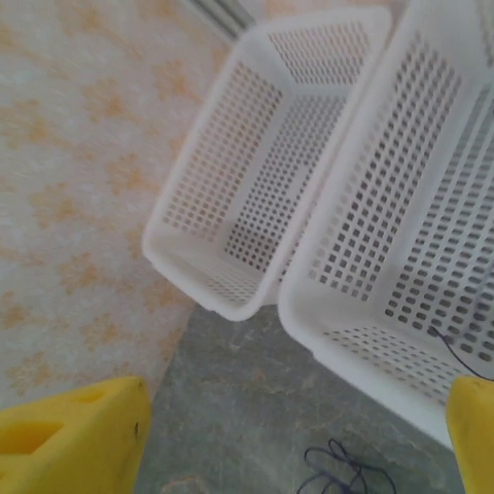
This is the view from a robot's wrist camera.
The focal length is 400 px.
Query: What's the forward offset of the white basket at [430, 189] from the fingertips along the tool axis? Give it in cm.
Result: 31.8
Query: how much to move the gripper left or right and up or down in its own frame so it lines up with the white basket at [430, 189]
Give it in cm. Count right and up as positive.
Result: (13.5, -5.6)
